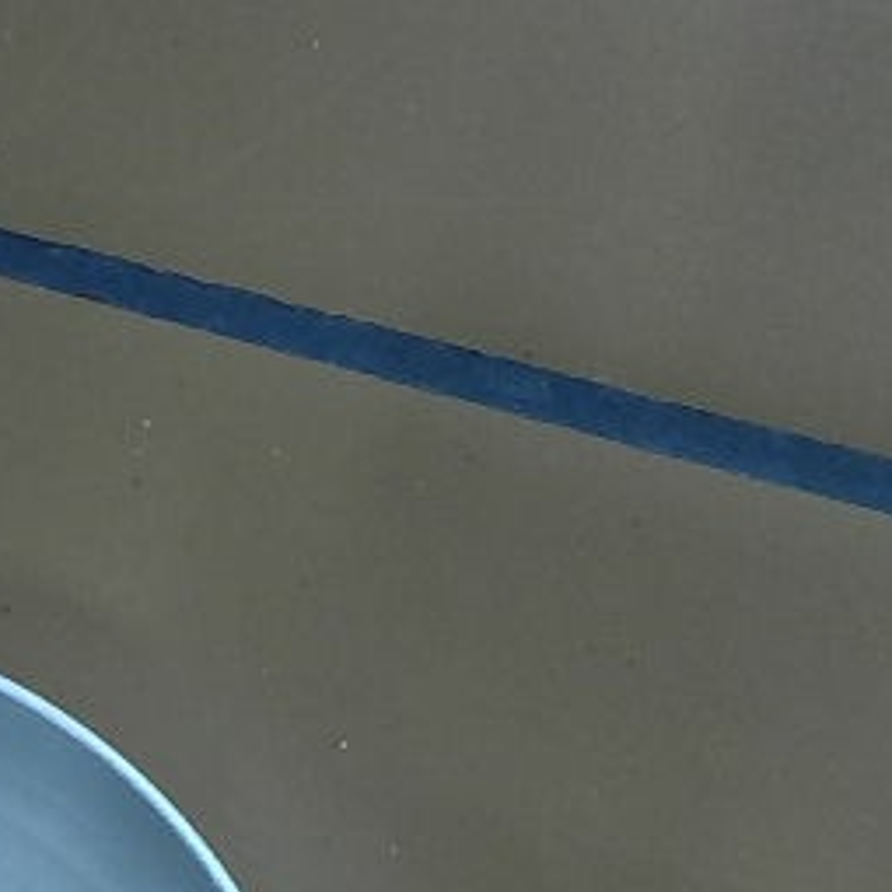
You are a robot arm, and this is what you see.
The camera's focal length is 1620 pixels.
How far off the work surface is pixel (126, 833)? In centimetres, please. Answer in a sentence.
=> It's 1.6 centimetres up.
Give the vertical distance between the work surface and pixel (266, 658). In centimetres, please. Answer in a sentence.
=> It's 0.0 centimetres up.
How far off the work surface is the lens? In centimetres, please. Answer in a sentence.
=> It's 31.3 centimetres up.
